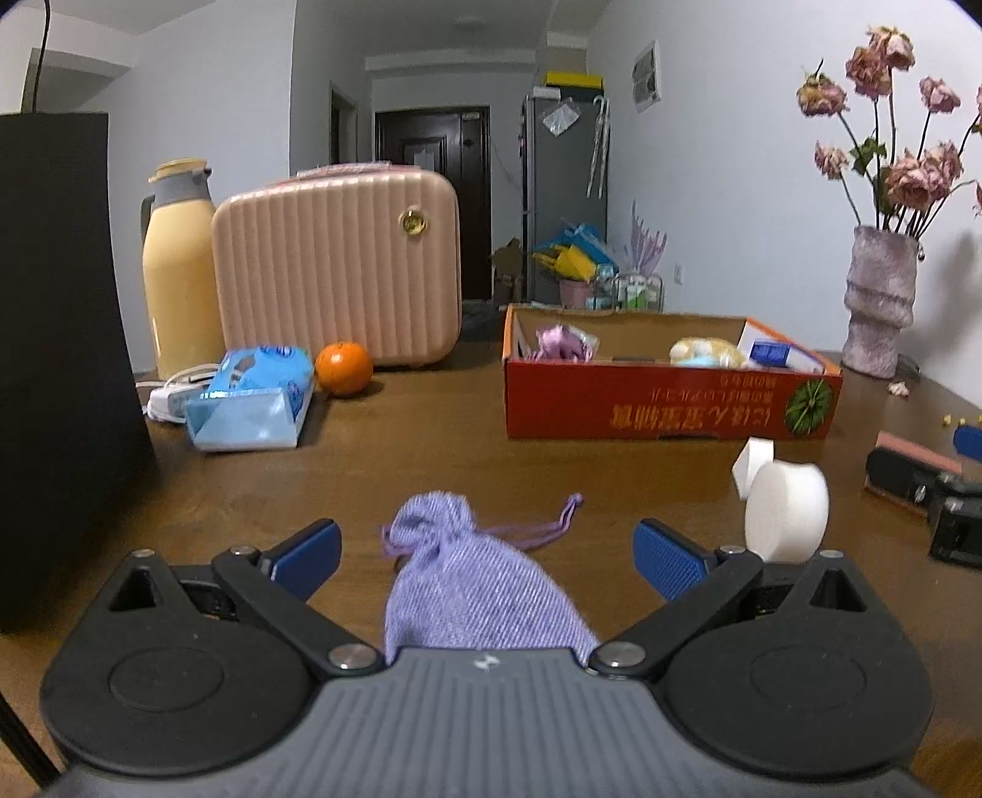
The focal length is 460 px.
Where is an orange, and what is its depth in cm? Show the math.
Pixel: (344, 369)
Edges: (344, 341), (344, 397)
Span in the image = 397 - 341 = 56 px
Physical span ≈ 6.1 cm
Distance = focal length · physical span / span in the image = 460 · 6.1 / 56 = 50.1 cm
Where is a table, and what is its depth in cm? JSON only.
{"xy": [461, 461], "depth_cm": 35.6}
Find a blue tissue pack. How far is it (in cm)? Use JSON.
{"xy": [252, 399], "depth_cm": 35.0}
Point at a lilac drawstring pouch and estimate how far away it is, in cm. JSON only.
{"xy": [473, 584], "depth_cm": 18.2}
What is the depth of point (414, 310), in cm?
51.4
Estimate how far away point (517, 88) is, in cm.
387.2
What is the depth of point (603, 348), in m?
0.576
